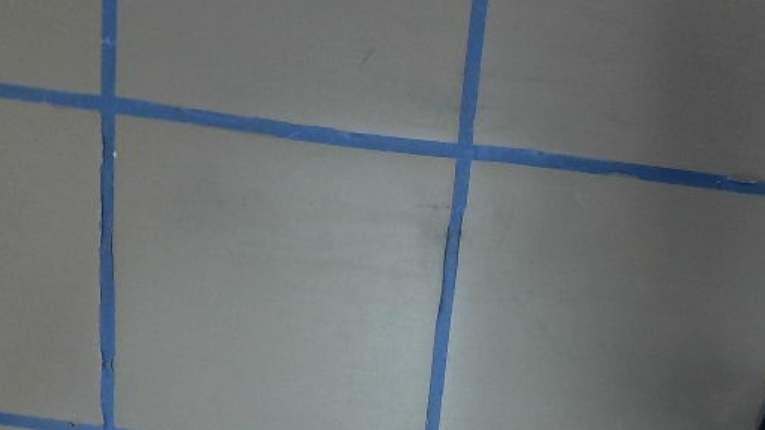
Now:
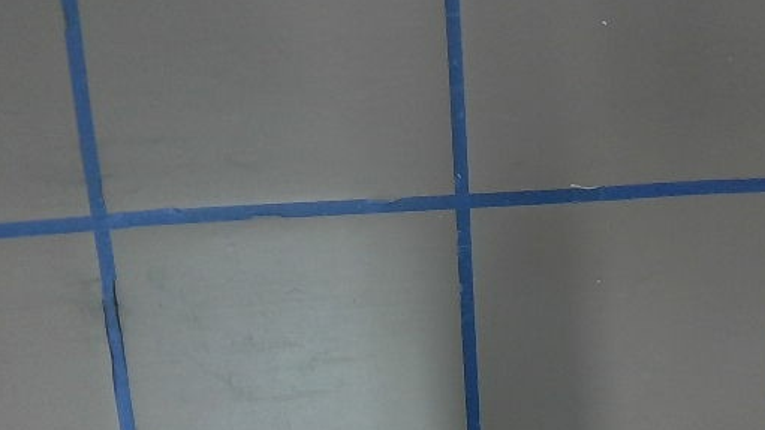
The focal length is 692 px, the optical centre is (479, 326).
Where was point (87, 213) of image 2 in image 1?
[454, 140]
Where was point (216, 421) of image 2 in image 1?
[521, 364]
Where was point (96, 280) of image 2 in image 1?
[446, 207]
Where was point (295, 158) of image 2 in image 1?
[668, 121]
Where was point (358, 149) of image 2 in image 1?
[732, 123]
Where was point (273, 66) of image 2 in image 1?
[671, 24]
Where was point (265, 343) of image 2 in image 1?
[588, 299]
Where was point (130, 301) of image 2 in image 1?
[473, 234]
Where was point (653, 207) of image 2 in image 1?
out of view
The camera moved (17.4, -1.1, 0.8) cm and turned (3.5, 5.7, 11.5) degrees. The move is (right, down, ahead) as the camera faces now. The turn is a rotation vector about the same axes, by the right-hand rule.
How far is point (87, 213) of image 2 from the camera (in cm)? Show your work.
Match in image 1: (454, 140)
Lens distortion: small
Without the rotation = (454, 140) rotated by (-3.5, -5.7, -11.5) degrees = (353, 198)
Disparity in x = 353 − 87 = 266 px
Pixels from centre = 353 − 479 = -126 px
Depth = (focal length × move right − pixels from centre × move ahead) ÷ disparity = (692 × 17.4 − (-126) × 0.8) ÷ 266 = (12040.8 − (-100.8)) ÷ 266 = 12141.6 ÷ 266 = 45.6 cm
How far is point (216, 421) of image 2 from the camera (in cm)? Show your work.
Match in image 1: (521, 364)
Lens distortion: small
Without the rotation = (521, 364) rotated by (-3.5, -5.7, -11.5) degrees = (464, 404)
Disparity in x = 464 − 216 = 248 px
Pixels from centre = 464 − 479 = -15 px
Depth = (focal length × move right − pixels from centre × move ahead) ÷ disparity = (692 × 17.4 − (-15) × 0.8) ÷ 248 = (12040.8 − (-12)) ÷ 248 = 12052.8 ÷ 248 = 48.6 cm
